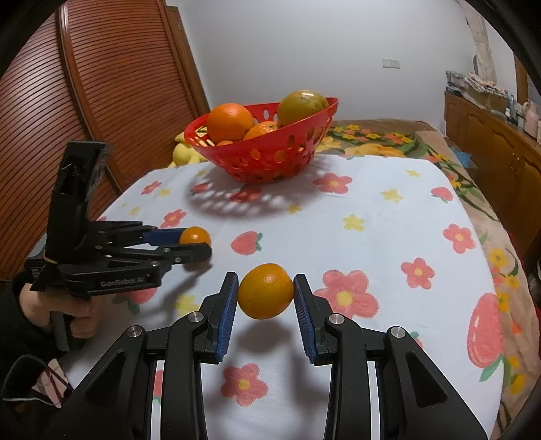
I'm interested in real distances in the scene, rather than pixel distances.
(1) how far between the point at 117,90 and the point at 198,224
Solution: 0.91 m
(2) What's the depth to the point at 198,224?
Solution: 0.27 m
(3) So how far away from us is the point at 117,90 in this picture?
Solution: 0.62 m
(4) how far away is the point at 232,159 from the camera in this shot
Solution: 0.24 m
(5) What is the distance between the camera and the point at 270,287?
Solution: 0.11 m
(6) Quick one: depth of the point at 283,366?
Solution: 0.12 m
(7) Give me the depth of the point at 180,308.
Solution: 0.18 m
